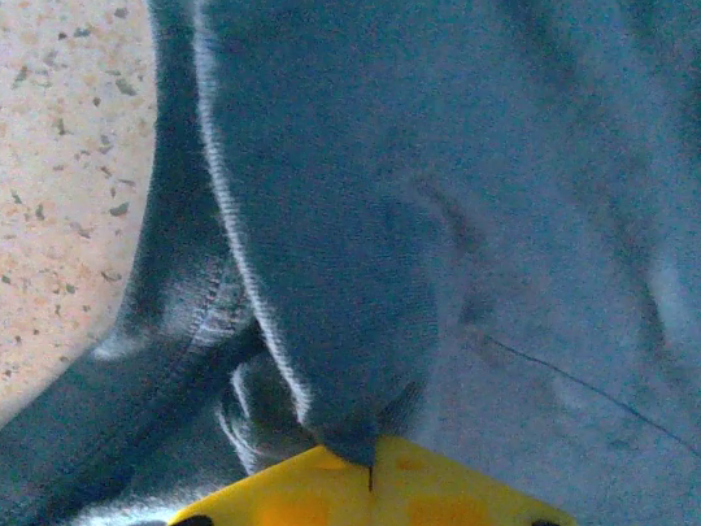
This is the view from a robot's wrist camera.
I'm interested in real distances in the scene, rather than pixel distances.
Q: how far away is pixel column 229, row 377 from pixel column 113, row 198
A: 0.047 metres.
Q: Estimate how far from the lens pixel column 113, row 198 is.
A: 0.112 metres.
Q: In this photo, does pixel column 562, row 137 lie less than 0.24 metres from the point the shot was taken from?
A: Yes.
